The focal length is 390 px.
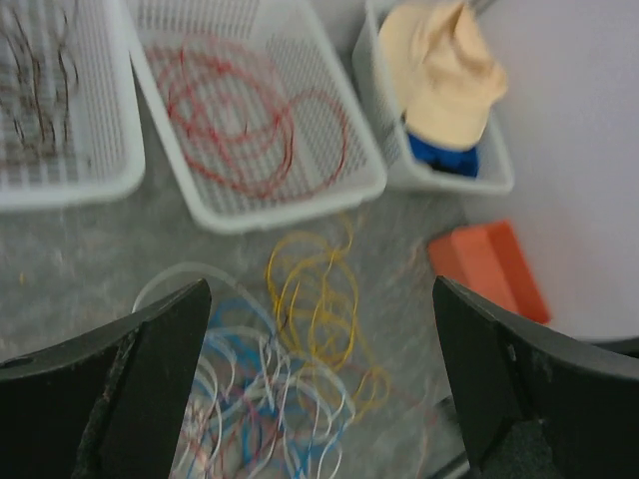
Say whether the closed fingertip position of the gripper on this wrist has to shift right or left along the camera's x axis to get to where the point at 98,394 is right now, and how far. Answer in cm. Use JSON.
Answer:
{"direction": "left", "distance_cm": 4.3}

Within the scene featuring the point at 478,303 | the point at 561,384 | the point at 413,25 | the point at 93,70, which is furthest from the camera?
the point at 413,25

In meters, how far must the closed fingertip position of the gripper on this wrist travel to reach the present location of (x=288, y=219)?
0.266

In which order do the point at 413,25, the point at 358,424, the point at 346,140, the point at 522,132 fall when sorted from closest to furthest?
the point at 358,424
the point at 346,140
the point at 413,25
the point at 522,132

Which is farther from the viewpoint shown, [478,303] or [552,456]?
[478,303]

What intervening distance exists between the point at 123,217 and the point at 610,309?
716mm

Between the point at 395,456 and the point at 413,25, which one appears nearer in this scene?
the point at 395,456

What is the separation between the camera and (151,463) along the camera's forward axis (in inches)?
3.90

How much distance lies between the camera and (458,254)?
0.608 m

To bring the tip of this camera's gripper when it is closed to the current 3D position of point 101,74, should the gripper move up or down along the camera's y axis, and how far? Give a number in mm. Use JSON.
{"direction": "up", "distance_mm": 184}

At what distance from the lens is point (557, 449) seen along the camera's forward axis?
7.1 cm

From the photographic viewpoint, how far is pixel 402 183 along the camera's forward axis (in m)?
0.615

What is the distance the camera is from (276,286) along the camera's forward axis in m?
0.490

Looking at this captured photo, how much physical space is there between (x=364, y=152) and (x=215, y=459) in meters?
0.396

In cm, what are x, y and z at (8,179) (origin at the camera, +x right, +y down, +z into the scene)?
(-30.2, -5.9, 36.8)

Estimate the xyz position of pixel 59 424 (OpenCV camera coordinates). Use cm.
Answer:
(-4.5, 3.1, 6.5)

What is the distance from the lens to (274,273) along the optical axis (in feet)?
1.621

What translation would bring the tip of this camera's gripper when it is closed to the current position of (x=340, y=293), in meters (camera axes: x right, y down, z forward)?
(0.023, 0.054, 0.389)

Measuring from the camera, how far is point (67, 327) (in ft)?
1.187

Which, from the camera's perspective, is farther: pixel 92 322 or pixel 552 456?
pixel 92 322

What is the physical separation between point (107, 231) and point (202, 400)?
203 mm

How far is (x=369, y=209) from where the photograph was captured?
0.623 metres

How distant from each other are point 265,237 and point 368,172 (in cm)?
16.0

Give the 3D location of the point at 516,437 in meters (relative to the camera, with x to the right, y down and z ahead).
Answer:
(0.042, 0.044, 0.086)

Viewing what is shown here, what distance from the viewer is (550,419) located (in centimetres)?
7.3

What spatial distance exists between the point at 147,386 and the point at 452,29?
29.02 inches

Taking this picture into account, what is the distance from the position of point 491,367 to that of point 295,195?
466mm
